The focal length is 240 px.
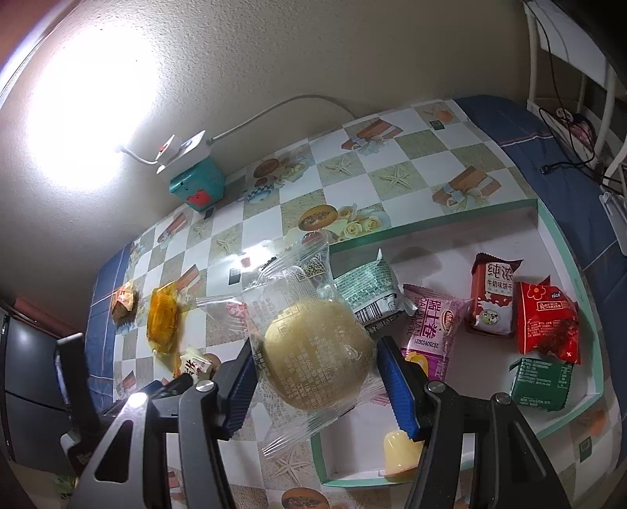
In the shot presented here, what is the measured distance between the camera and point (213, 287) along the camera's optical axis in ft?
1.056

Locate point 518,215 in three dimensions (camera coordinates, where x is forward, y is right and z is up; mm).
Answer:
(198, 230, 69)

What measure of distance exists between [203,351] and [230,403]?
25.4 cm

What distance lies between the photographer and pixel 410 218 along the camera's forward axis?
0.841 ft

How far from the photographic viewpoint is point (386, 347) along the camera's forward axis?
10.0 cm

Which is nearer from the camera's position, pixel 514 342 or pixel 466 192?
pixel 514 342

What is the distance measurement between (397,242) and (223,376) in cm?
21.2

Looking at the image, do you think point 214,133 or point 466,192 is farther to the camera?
point 214,133

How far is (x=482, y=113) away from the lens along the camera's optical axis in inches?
11.31

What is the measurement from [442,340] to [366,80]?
411mm

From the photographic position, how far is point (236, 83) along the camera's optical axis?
10.98 inches

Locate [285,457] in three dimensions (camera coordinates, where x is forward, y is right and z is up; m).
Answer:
(0.195, -0.033, -0.186)

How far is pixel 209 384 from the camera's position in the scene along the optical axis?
73 mm

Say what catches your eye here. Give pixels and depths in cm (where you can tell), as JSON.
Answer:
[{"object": "checked counter", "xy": [392, 172], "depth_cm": 29.3}, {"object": "clear wrapper", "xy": [314, 352]}, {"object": "red-brown milk biscuit packet", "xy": [492, 300], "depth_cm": 16.6}, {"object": "dark green packet", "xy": [541, 384]}, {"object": "tray", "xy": [564, 282]}, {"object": "small yellow jelly cup", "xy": [400, 456], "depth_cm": 14.1}]

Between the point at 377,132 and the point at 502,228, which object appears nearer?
the point at 502,228

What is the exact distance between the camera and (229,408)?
68 mm

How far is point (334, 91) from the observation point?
32.2 centimetres
